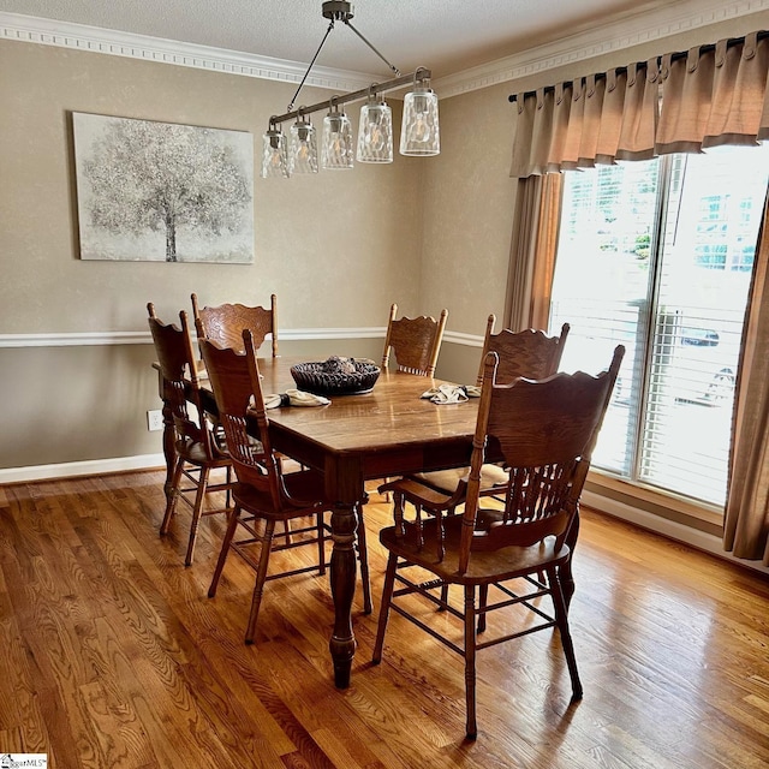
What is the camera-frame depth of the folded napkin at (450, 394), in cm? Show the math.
Edge pixels: (421, 394), (480, 394)
Physical span parallel to the image plane ≈ 23.5 cm
Span in pixels = 480 − 421 = 59 px
Focal length ≈ 710 px
Distance from the camera = focal length × physical span ÷ span in pixels = 710 × 23.5 ÷ 59 = 282.8 cm
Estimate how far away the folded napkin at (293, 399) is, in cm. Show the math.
Edge pixels: (264, 403), (330, 400)
Physical span parallel to the image plane ≈ 24.8 cm
Span in pixels = √((330 − 264)² + (403 − 400)²) = 66 px
Distance from the camera = focal length × physical span ÷ span in pixels = 710 × 24.8 ÷ 66 = 266.8 cm
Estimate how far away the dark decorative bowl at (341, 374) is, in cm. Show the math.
Edge pixels: (292, 379), (380, 371)
Physical span parallel to the image plane ≈ 36.0 cm
Span in pixels = √((380 − 292)² + (379 − 371)²) = 88 px
Distance from the camera = focal length × physical span ÷ span in pixels = 710 × 36.0 ÷ 88 = 290.5 cm
